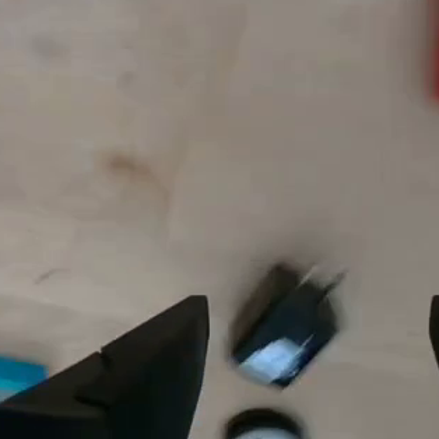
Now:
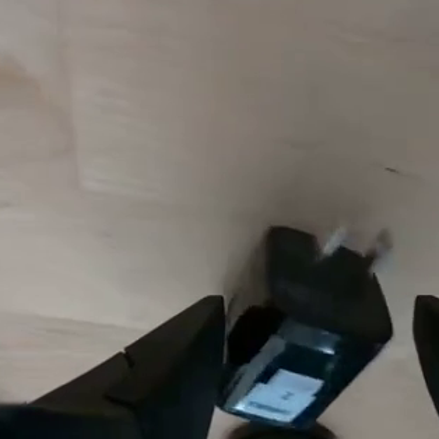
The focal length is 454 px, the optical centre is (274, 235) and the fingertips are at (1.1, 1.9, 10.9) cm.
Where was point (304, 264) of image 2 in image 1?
[290, 290]
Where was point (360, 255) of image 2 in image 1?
[322, 286]
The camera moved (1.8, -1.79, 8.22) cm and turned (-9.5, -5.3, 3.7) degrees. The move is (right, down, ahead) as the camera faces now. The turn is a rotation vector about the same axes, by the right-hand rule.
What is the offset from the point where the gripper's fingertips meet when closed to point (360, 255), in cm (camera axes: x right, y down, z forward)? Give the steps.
Same point in image 1: (322, 286)
Lens distortion: small
Without the rotation = (322, 286) rotated by (9.5, 5.3, -3.7) degrees = (366, 206)
Parallax in y = 206 − 255 = -49 px
Pixels from centre = 206 − 235 = -29 px
Depth = (focal length × move down − pixels from centre × move ahead) ÷ parallax = (454 × (-1.79) − (-29) × 8.22) ÷ (-49) = (-812.66 − (-238.38)) ÷ (-49) = -574.28 ÷ (-49) = 11.7 cm
Right of the camera = (x − centre x) × depth ÷ focal length = (360 − 274) × 11.7 ÷ 454 = 2.2 cm
Down from the camera = (y − centre y) × depth ÷ focal length = (255 − 235) × 11.7 ÷ 454 = 0.5 cm
From the fingertips = (right, down, depth) − fingertips = (2.2, 0.5, 11.7) − (1.1, 1.9, 10.9) = (1.1, -1.4, 0.8) cm
Between the fingers? maybe
